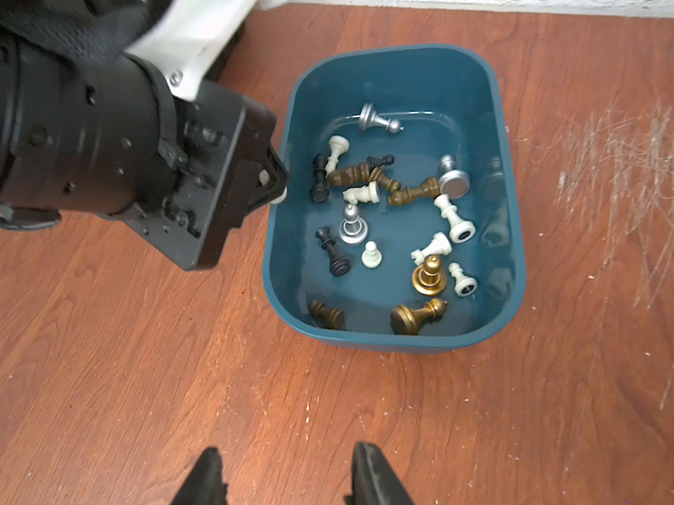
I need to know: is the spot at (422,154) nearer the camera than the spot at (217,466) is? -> no
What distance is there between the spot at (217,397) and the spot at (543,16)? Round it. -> The distance is about 19 inches.
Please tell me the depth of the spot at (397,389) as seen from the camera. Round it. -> Looks like 11 inches.
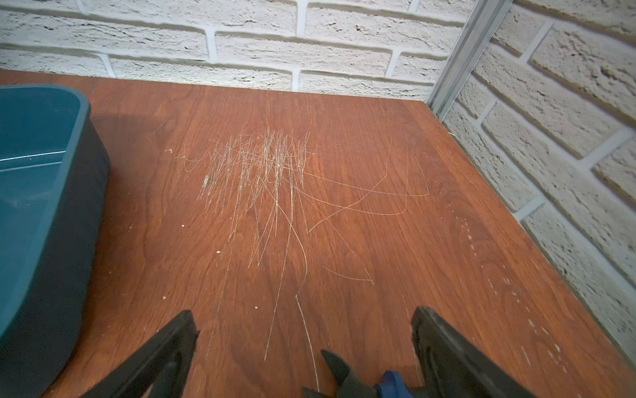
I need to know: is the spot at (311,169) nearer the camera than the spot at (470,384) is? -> no
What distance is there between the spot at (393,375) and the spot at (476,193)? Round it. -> The distance is about 9 inches.
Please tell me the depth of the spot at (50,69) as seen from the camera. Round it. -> Looks like 13 inches.
